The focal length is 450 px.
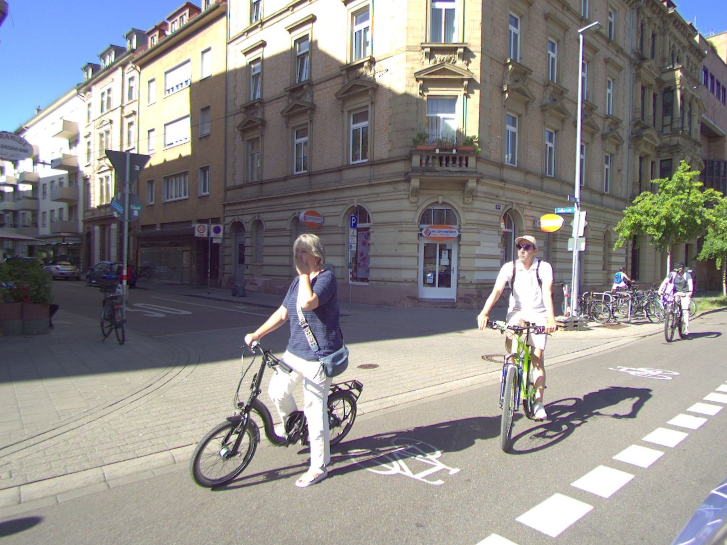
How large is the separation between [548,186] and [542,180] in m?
0.42

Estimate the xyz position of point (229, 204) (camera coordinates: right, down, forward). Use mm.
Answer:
(-6999, -3413, 23597)

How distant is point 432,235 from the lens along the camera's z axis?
16007mm

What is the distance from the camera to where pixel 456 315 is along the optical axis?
545 inches

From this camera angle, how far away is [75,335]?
364 inches

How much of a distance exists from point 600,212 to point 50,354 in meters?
22.9

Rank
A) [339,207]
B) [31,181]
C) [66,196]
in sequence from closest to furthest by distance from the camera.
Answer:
[339,207] < [66,196] < [31,181]

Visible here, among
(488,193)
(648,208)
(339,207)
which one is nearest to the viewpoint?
(488,193)

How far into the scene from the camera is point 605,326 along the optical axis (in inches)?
487

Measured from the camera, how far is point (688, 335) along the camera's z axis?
11292 mm

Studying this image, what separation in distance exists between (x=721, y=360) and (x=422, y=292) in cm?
961

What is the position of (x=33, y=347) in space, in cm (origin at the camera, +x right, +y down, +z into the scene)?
(-566, 123, 777)

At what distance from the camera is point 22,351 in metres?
7.40

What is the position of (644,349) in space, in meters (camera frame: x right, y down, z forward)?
(5.62, 1.49, 9.08)

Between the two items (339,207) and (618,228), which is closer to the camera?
(339,207)

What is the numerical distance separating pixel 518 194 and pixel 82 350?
15.3 meters

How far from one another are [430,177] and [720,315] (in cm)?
1246

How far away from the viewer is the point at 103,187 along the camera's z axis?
34580 mm

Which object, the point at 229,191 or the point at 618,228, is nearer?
the point at 618,228

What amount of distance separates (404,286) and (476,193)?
410cm

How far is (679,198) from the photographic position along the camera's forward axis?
1936cm

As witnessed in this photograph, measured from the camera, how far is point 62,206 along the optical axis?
138 feet

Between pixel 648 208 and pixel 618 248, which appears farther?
pixel 618 248
